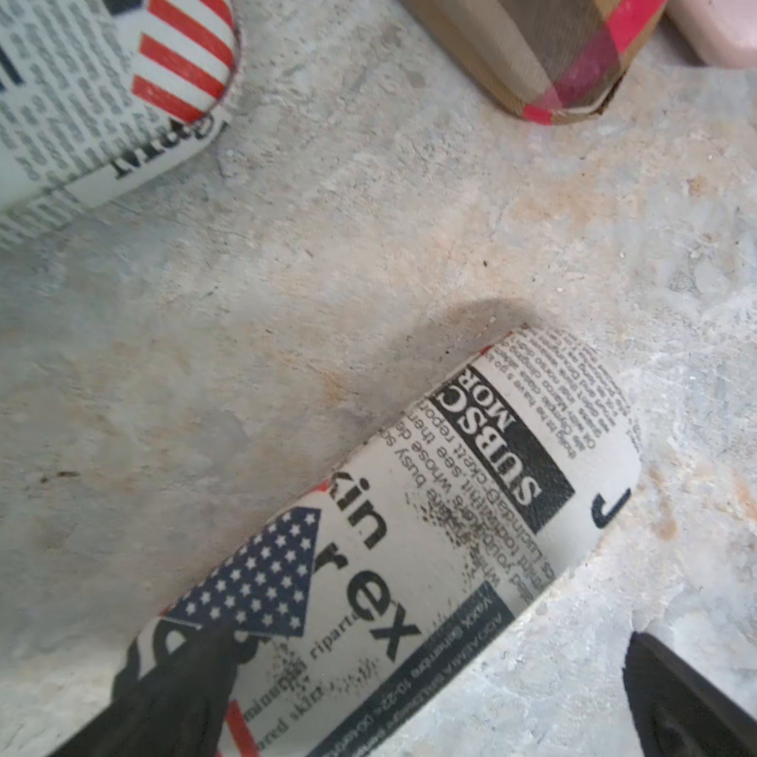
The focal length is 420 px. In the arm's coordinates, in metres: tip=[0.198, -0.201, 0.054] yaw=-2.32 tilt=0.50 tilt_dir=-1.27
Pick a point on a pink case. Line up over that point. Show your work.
Pink case: pixel (736, 33)
Spot straight below the gripper: (435, 634)
Offset right in the picture ≈ 0.105 m
Offset up in the picture ≈ 0.158 m
Picture right, in the arm's axes = (cos(yaw), sin(yaw)) = (cos(-2.32), sin(-2.32)) = (-0.681, -0.732)
Picture up, in the arm's axes = (-sin(yaw), cos(yaw)) = (0.732, -0.681)
Move = offset right × picture right + offset up × picture up = 0.105 × (-0.681, -0.732) + 0.158 × (0.732, -0.681) = (0.044, -0.184) m
New position = tip + move = (0.198, -0.201) + (0.044, -0.184) = (0.242, -0.385) m
Distance to move = √(0.044² + (-0.184)²) = 0.189 m
Lined up already (within 0.02 m)? 0.189 ≥ 0.02, so no
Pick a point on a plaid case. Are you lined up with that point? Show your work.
Plaid case: pixel (551, 53)
Spot straight below the gripper: (435, 634)
Offset right in the picture ≈ 0.035 m
Offset up in the picture ≈ 0.135 m
Picture right, in the arm's axes = (cos(yaw), sin(yaw)) = (cos(-2.32), sin(-2.32)) = (-0.681, -0.732)
Picture up, in the arm's axes = (-sin(yaw), cos(yaw)) = (0.732, -0.681)
Move = offset right × picture right + offset up × picture up = 0.035 × (-0.681, -0.732) + 0.135 × (0.732, -0.681) = (0.075, -0.118) m
New position = tip + move = (0.198, -0.201) + (0.075, -0.118) = (0.273, -0.319) m
Distance to move = √(0.075² + (-0.118)²) = 0.140 m
Lined up (within 0.02 m)? 0.140 ≥ 0.02, so no
